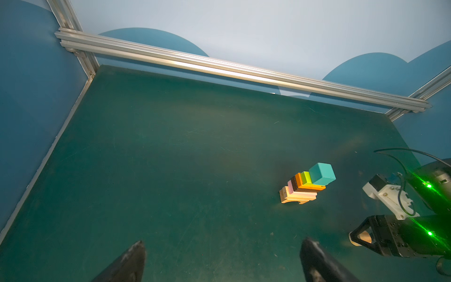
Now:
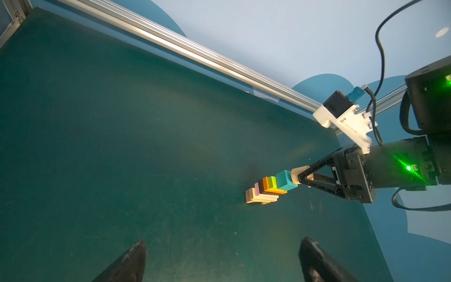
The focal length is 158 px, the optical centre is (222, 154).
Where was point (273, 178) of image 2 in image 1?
[306, 172]
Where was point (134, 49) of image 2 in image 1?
[168, 78]
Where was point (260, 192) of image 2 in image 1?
[294, 189]
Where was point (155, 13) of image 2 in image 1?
[181, 44]
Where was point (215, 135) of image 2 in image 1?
[243, 139]
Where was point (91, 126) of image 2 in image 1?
[140, 144]
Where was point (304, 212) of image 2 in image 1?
[354, 212]
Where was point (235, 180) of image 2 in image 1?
[267, 180]
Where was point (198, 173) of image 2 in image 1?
[229, 176]
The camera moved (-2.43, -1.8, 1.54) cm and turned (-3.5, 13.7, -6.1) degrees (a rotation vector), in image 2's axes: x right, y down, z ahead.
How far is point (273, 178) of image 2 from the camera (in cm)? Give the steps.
In image 1: (306, 172)
Lens distortion: small
With the camera's turn undone = (306, 172) rotated by (3.5, -13.7, 6.1) degrees = (260, 167)
Disparity in x = 260 - 273 = -13 px
Pixels from centre = 260 - 222 = 38 px
Depth = (focal length × move right - pixels from centre × move ahead) / disparity = (158 × (-2.43) - 38 × 1.54) / (-13) = (-383.94 - 58.52) / (-13) = -442.46 / (-13) = 34.0 cm
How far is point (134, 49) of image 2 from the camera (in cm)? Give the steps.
In image 1: (168, 78)
Lens distortion: small, but non-square pixels can throw off triangulation
Depth by eye ≈ 42.9 cm
